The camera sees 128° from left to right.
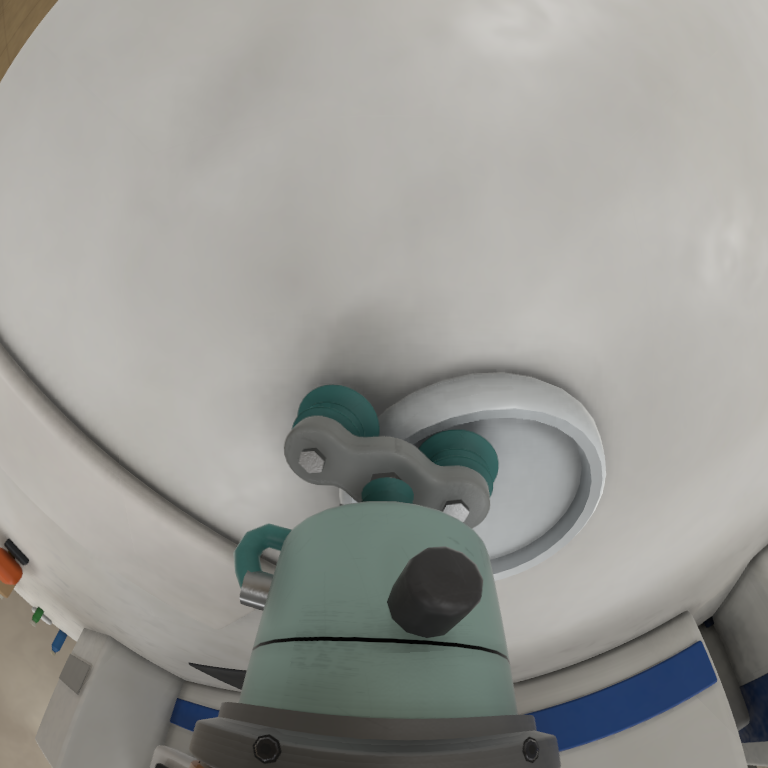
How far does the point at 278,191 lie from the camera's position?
104 millimetres

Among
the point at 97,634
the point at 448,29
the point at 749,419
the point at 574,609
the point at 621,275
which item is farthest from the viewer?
the point at 97,634

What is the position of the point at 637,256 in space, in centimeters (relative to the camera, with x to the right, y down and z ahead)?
(10.3, -5.2, 10.6)

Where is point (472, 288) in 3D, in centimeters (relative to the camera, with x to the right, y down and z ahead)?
(3.2, -3.4, 11.8)

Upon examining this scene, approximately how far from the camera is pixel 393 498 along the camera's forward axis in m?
0.09

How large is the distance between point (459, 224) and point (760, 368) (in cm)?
21.8

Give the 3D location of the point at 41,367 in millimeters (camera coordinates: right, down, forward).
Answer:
(-217, -10, 139)

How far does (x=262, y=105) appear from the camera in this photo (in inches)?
3.46

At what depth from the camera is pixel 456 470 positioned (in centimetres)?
10.4

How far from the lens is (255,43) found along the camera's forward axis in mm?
75

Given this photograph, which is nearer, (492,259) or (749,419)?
(492,259)

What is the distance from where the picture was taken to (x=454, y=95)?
8.6 centimetres

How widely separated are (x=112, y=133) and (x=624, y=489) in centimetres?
32.1

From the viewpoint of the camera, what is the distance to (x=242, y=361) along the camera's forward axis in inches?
5.26

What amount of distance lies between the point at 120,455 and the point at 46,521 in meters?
0.26

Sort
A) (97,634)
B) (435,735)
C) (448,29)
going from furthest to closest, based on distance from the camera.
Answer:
(97,634) → (448,29) → (435,735)

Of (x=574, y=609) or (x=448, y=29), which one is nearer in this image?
(x=448, y=29)

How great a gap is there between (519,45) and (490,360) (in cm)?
12.7

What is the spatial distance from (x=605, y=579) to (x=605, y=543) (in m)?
0.07

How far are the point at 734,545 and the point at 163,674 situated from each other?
1.14 meters

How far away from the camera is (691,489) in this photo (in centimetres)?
16.5

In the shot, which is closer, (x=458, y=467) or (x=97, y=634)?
(x=458, y=467)

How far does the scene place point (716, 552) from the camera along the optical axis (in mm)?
215
